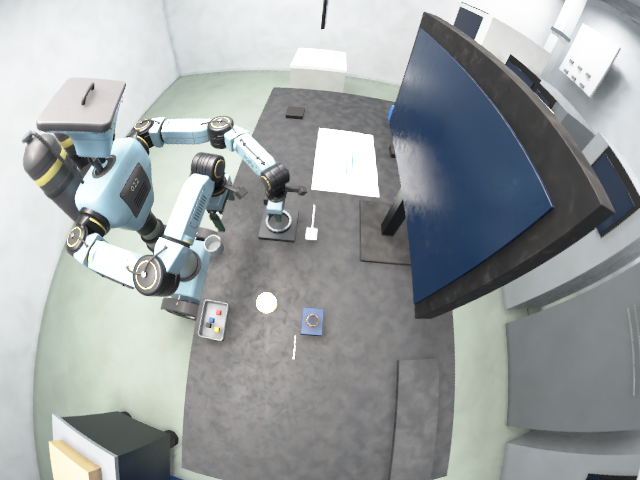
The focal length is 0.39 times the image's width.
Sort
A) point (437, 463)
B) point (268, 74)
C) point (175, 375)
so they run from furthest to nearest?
point (268, 74), point (175, 375), point (437, 463)

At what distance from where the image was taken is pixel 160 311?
1454mm

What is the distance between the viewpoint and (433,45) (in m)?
0.470

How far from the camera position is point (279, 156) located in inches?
44.77

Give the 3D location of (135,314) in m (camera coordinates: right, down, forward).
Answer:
(-1.364, 0.551, 1.411)

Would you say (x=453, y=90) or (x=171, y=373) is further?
(x=171, y=373)

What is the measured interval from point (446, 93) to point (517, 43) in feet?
6.781

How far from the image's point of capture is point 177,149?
2.194 metres

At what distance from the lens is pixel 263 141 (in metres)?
1.184

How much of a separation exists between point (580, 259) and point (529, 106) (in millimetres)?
1582

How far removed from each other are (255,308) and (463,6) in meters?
3.068

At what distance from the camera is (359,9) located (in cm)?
220.1

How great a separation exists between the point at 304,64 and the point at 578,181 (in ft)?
7.454

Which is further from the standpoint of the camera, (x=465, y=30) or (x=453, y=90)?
(x=465, y=30)

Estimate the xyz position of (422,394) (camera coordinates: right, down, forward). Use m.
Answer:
(0.348, 0.524, 0.673)

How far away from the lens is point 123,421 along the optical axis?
88.1 centimetres

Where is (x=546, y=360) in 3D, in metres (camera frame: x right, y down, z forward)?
(1.576, 0.839, 1.049)

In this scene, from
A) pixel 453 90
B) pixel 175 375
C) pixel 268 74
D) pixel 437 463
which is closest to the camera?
pixel 453 90

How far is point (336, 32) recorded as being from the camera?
2.550 metres

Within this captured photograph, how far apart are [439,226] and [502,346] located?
184.2 cm

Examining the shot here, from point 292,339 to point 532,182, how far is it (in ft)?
2.491

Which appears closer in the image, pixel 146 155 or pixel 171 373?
pixel 146 155

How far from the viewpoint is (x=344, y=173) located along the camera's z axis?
1109 millimetres
